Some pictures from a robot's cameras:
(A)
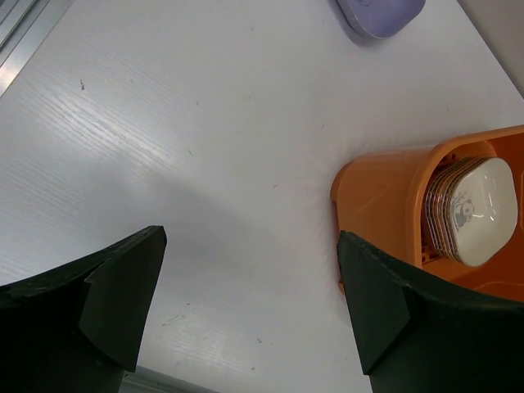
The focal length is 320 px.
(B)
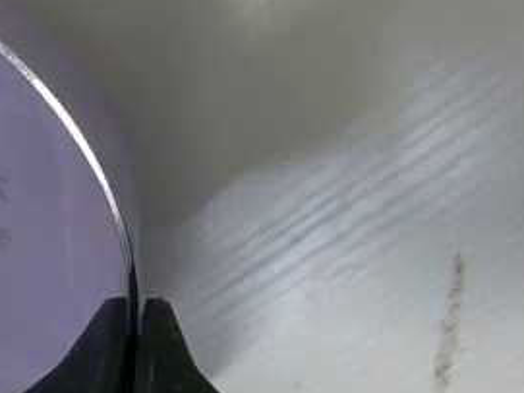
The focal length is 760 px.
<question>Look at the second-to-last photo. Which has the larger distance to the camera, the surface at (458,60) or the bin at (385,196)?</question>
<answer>Out of the surface at (458,60) and the bin at (385,196), the one further from the camera is the surface at (458,60).</answer>
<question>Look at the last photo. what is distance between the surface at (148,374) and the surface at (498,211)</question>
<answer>The estimated distance from the surface at (498,211) to the surface at (148,374) is 0.077 m.</answer>
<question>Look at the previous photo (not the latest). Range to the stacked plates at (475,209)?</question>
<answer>Seen from the camera, the stacked plates at (475,209) lie at a depth of 0.503 m.</answer>
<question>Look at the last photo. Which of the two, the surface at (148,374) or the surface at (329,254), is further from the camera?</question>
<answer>For the surface at (148,374) versus the surface at (329,254), the deeper object is the surface at (329,254).</answer>
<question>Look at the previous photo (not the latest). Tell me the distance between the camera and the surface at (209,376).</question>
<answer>The surface at (209,376) appears at a camera distance of 0.414 m.</answer>
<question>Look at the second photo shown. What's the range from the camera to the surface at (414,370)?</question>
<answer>In camera coordinates, the surface at (414,370) has a depth of 0.169 m.</answer>
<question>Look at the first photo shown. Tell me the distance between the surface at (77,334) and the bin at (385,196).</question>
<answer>The bin at (385,196) lies at a distance from the surface at (77,334) of about 0.320 m.</answer>
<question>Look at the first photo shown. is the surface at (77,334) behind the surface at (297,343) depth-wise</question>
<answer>no</answer>
